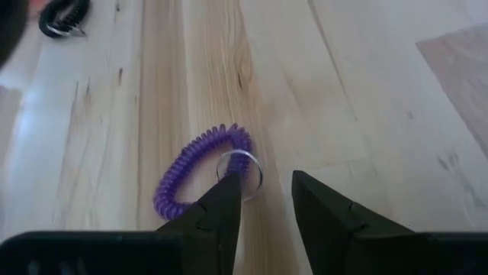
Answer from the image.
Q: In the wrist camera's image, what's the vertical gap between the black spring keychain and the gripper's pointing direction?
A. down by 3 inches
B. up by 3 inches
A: B
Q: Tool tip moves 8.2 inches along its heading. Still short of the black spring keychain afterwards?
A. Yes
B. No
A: B
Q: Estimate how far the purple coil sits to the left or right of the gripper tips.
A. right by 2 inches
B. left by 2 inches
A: B
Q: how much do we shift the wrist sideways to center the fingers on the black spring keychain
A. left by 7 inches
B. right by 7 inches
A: A
